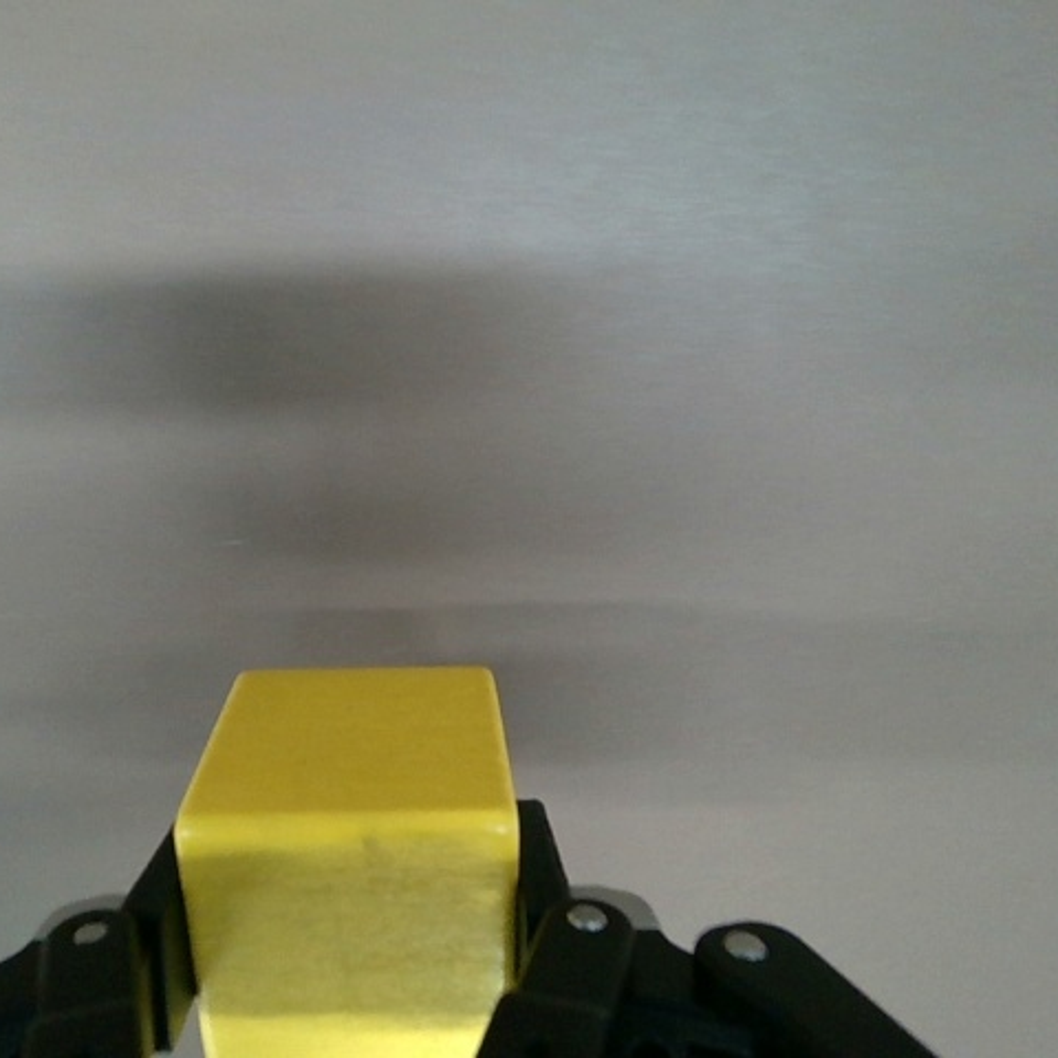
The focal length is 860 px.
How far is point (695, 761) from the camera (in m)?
0.210
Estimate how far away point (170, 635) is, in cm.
20.8
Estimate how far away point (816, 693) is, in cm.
20.3
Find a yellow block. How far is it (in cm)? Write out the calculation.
Pixel: (351, 838)
Edge pixels: (179, 862), (516, 862)
Size in pixels = 516 - 179 = 337 px
Physical size ≈ 5.1 cm
Distance = focal length × physical size / size in pixels = 860 × 5.1 / 337 = 13.0 cm
